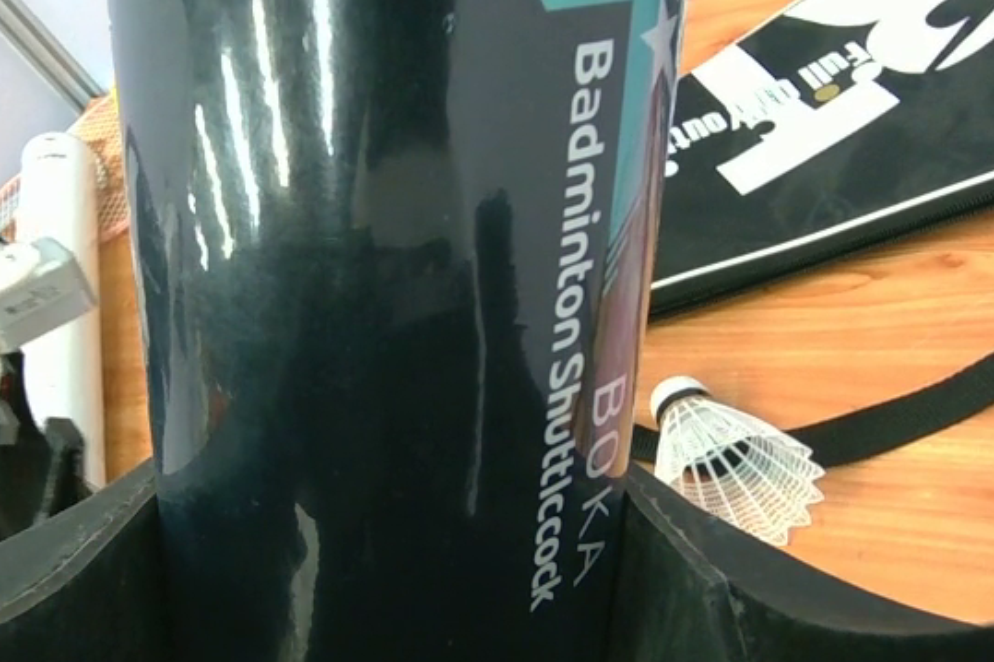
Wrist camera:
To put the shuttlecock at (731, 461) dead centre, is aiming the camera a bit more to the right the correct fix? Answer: yes
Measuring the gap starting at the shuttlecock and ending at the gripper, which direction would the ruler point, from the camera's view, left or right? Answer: left
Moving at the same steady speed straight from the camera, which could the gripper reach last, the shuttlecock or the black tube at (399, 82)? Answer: the shuttlecock
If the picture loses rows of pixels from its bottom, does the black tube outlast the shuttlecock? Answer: yes
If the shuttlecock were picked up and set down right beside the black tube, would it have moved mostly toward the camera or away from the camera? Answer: toward the camera
